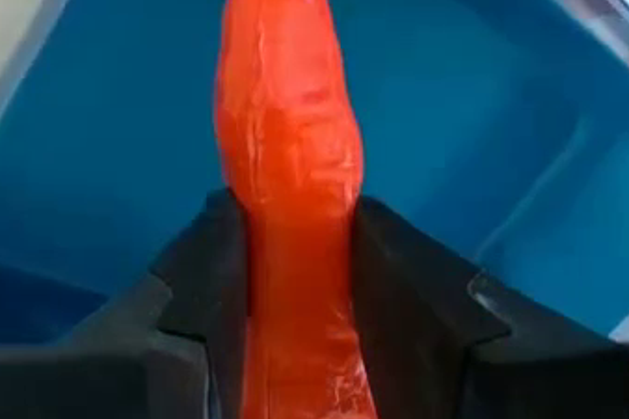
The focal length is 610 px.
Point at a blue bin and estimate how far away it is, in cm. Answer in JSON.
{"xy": [536, 161], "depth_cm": 28.6}
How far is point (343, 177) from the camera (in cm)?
9.8
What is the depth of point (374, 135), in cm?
25.2
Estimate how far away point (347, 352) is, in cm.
9.8
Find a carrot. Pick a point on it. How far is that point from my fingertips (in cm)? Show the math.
Where the fingertips would meet: at (297, 227), depth ~ 11.0 cm
Carrot: at (287, 133), depth ~ 9.7 cm
Forward = object depth - fingertip depth = 9.7 - 11.0 = -1.3 cm
Right of the fingertips ~ -0.3 cm
Down from the fingertips ~ -1.7 cm
Total distance = sqrt(forward**2 + right**2 + down**2) = sqrt((-1.3)**2 + (-0.3)**2 + (-1.7)**2) = 2.2 cm
